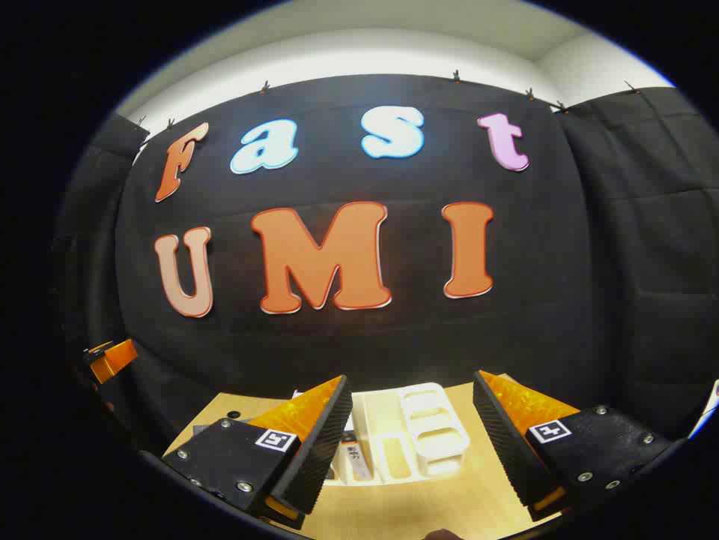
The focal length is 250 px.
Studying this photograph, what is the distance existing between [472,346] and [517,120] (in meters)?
0.940

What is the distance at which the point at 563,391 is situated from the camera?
2.002 ft

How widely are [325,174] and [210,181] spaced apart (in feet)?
1.246

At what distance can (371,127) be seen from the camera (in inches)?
23.30

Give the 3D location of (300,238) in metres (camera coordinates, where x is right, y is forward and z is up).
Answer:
(-0.150, 0.590, 0.088)

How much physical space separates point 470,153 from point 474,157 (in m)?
0.020

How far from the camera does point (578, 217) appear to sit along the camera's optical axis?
58.4cm

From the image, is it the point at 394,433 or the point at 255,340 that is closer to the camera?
the point at 394,433

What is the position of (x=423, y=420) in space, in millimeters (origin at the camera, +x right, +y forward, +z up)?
(115, 386, -348)

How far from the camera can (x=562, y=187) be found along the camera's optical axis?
585 millimetres

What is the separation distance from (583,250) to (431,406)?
0.803 meters

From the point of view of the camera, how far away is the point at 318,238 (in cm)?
59.2

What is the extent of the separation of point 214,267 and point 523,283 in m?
0.923

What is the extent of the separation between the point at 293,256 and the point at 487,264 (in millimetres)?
525

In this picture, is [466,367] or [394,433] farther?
[466,367]

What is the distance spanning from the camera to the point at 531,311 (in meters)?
0.613

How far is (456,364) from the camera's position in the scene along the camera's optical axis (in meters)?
0.640

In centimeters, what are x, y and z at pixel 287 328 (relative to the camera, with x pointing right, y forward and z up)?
(-20.6, 63.0, -17.9)

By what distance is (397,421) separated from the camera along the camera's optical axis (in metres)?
0.493

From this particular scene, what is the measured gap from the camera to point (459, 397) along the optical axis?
61.2cm
